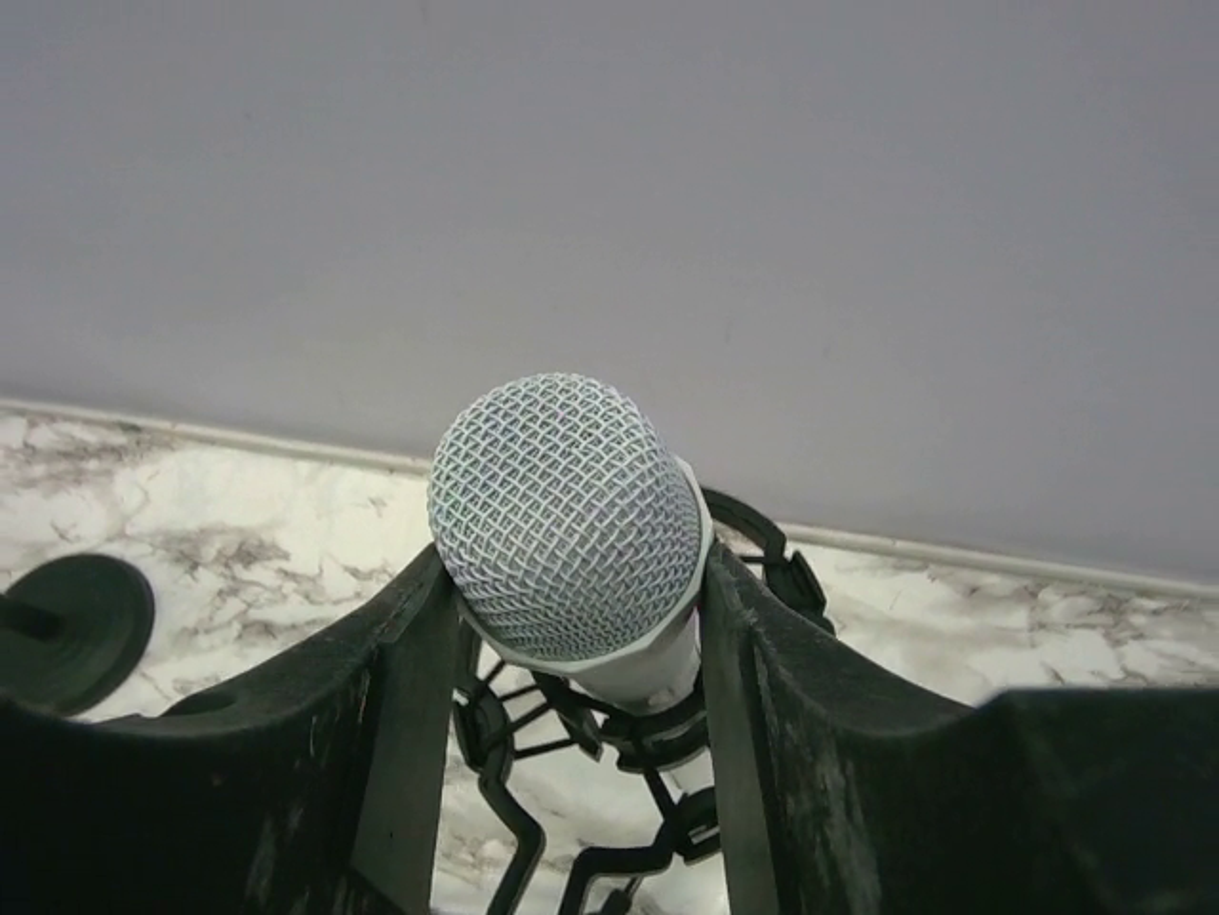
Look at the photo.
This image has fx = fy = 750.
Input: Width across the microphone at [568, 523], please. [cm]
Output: 4.9 cm
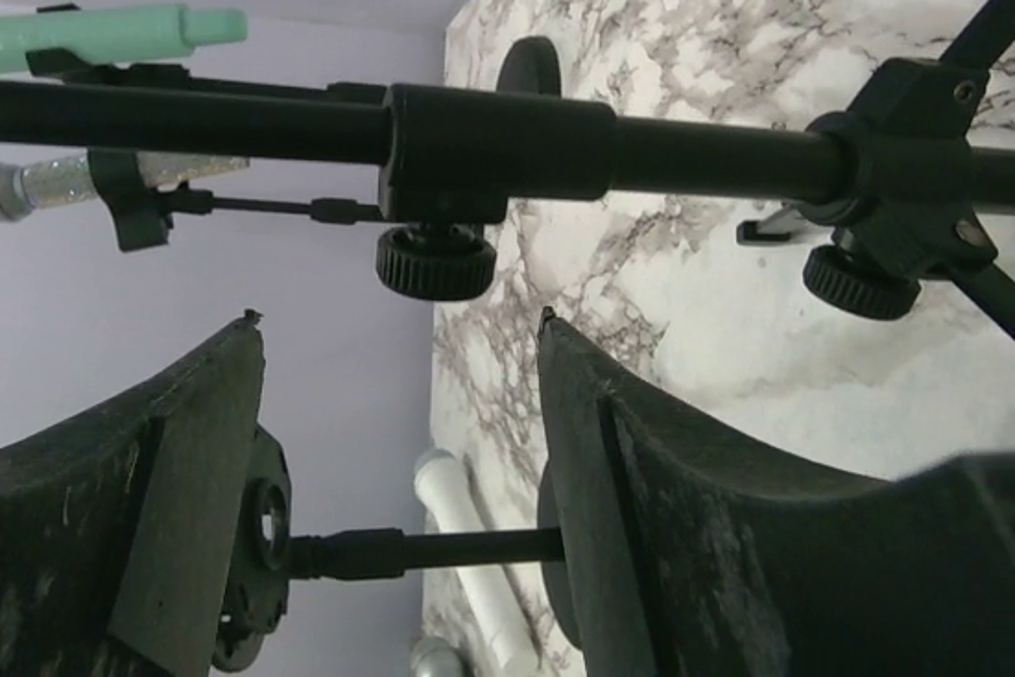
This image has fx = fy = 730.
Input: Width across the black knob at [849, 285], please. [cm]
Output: 1.0 cm
